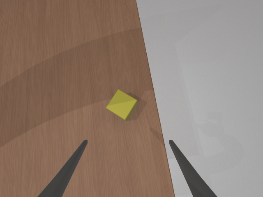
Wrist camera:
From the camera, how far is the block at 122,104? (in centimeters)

The camera is 23.2 centimeters from the block at 122,104.

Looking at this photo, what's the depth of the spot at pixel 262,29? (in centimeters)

129.6 centimeters from the camera.

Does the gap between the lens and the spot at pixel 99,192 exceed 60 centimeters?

Nope.

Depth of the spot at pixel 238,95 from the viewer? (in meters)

Roughly 1.160 meters from the viewpoint.

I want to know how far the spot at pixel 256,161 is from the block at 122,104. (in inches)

It comes to 57.4 inches.

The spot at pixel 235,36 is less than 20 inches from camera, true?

Nope.

